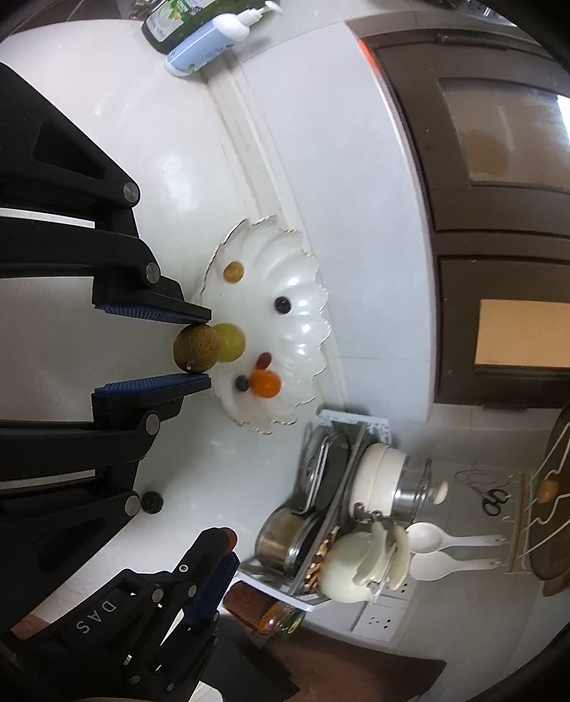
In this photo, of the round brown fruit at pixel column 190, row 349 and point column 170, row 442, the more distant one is point column 170, row 442.
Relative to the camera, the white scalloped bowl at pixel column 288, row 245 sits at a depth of 391 mm.
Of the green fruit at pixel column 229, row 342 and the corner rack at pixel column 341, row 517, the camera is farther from the corner rack.
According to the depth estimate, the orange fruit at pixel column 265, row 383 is 378 mm from the camera.
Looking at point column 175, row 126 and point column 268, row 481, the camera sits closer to point column 175, row 126.
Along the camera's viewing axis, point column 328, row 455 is 624 mm out.
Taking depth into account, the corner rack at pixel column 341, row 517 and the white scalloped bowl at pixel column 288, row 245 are 489 mm apart.
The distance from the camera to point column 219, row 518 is 362 mm.
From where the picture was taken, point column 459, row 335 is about 443 mm away.
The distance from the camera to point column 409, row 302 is 398 mm.
